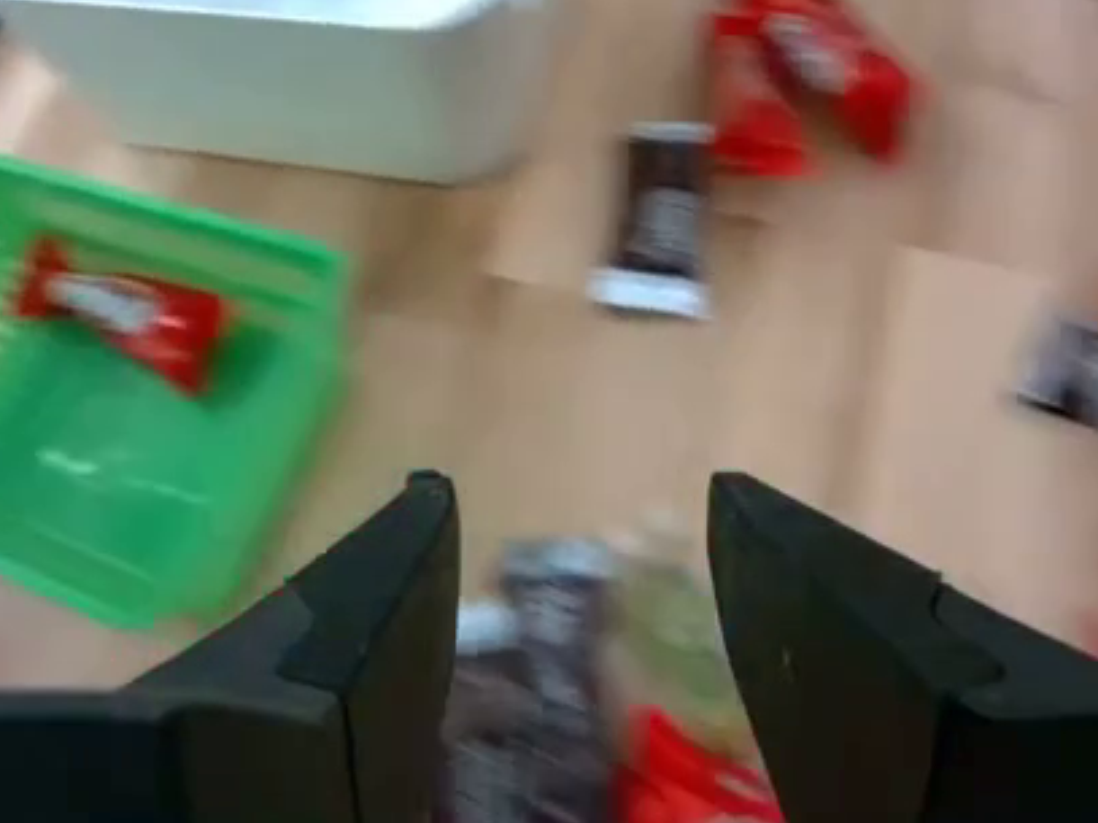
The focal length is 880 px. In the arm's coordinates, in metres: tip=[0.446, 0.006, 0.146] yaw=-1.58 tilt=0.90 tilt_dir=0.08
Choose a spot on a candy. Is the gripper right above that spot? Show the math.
Candy: pixel (559, 675)
Spot straight below the gripper: (608, 700)
Gap right in the image ≈ -0.012 m
Gap up in the image ≈ 0.006 m
Image right, in the arm's axes = (cos(yaw), sin(yaw)) = (cos(-1.58), sin(-1.58)) = (-0.009, -1.000)
Image up, in the arm's axes = (-sin(yaw), cos(yaw)) = (1.000, -0.009)
Move = gap right × image right + gap up × image up = -0.012 × (-0.009, -1.000) + 0.006 × (1.000, -0.009) = (0.006, 0.012) m
New position = tip + move = (0.446, 0.006) + (0.006, 0.012) = (0.452, 0.018) m
Distance to move = √(0.006² + 0.012²) = 0.013 m
Lined up (within 0.02 m)? 0.013 < 0.02, so yes
